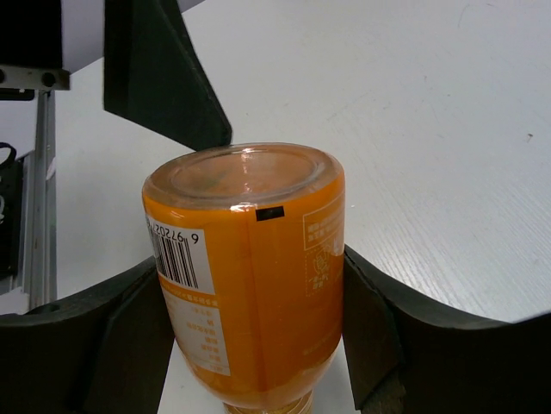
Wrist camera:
Point (x=164, y=345) or point (x=302, y=90), farther from camera?
(a) point (x=302, y=90) (b) point (x=164, y=345)
Answer: a
Which of these two is further from the camera: point (x=186, y=313), point (x=514, y=83)?
(a) point (x=186, y=313) (b) point (x=514, y=83)
Answer: b
Estimate the distance between the camera and point (x=237, y=128).
(a) 892 millimetres (b) 428 millimetres (c) 1861 millimetres (d) 205 millimetres
Answer: b
Which is nearer to us in this shot, point (x=299, y=392) or point (x=424, y=50)?
(a) point (x=424, y=50) (b) point (x=299, y=392)
Answer: b
Can you measure point (x=424, y=50) to point (x=302, y=90)?
(a) 150 millimetres (b) 76 millimetres
Answer: a
Find the real distance, not the image one, between point (x=164, y=345) and point (x=237, y=128).
(a) 346 millimetres (b) 521 millimetres
Answer: a
Q: distance between point (x=299, y=392) and point (x=514, y=83)?
(a) 387 millimetres (b) 200 millimetres
Answer: a
